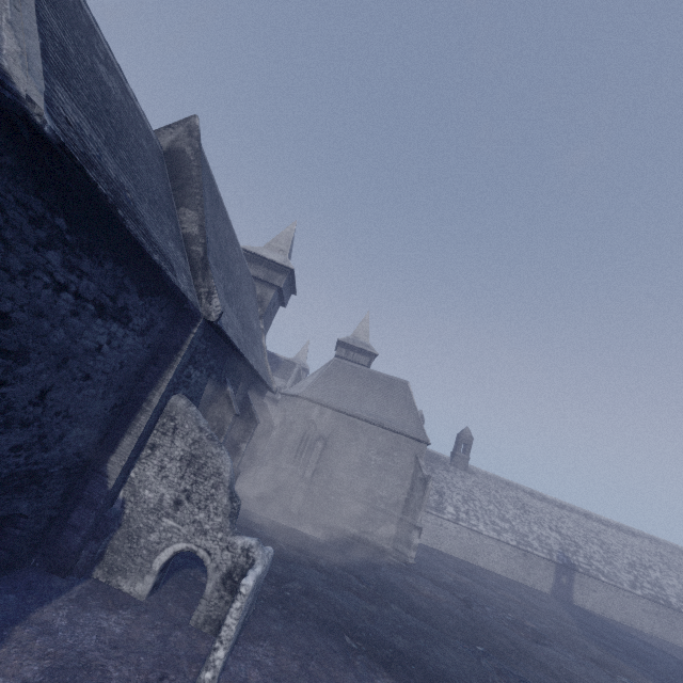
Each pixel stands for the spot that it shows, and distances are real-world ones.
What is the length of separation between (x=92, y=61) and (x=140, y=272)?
4.30 metres

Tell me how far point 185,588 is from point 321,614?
444cm

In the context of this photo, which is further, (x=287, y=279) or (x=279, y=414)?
(x=279, y=414)

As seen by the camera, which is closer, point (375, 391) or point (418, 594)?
point (418, 594)

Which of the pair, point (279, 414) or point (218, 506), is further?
point (279, 414)

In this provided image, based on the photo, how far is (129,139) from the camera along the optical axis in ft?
26.2

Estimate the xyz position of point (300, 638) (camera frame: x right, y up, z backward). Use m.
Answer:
(-1.10, -7.96, -9.15)

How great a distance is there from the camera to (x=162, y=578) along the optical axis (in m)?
8.89

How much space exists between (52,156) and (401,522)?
79.0ft

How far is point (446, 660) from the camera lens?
36.6 ft

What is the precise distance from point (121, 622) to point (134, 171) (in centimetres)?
973

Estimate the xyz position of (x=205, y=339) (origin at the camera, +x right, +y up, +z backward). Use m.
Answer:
(-4.21, 0.05, -10.58)

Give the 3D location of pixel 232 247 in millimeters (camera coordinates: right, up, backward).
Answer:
(-5295, 4572, -16531)

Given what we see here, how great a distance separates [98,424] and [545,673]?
18156mm

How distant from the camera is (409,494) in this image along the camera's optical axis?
23031mm

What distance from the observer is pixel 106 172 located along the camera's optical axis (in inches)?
231

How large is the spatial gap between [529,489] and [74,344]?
47.1 m

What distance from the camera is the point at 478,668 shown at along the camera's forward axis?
37.5ft

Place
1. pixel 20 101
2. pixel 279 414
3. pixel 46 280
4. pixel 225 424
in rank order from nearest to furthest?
pixel 20 101 → pixel 46 280 → pixel 225 424 → pixel 279 414

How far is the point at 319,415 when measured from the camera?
2561cm

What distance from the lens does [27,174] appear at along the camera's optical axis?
15.4ft

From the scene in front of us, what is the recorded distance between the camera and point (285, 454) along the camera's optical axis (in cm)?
2488

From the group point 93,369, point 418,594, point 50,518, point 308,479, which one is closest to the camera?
point 93,369
